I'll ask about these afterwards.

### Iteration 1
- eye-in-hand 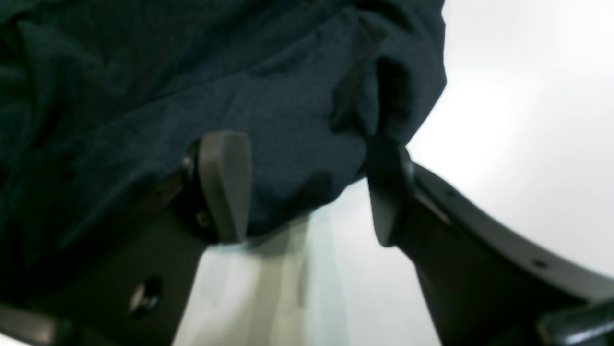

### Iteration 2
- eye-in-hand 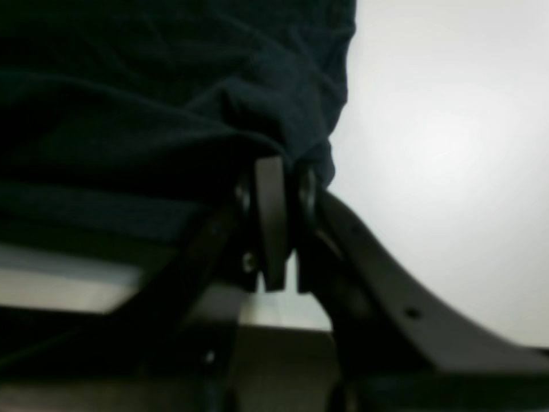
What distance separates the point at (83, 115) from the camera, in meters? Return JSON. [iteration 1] {"answer_m": 0.141}
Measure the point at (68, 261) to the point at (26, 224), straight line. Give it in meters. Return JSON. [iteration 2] {"answer_m": 0.023}
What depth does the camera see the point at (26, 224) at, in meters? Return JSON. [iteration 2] {"answer_m": 0.133}
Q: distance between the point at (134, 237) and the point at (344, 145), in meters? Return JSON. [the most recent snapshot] {"answer_m": 0.101}
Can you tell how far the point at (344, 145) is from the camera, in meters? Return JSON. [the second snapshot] {"answer_m": 0.146}
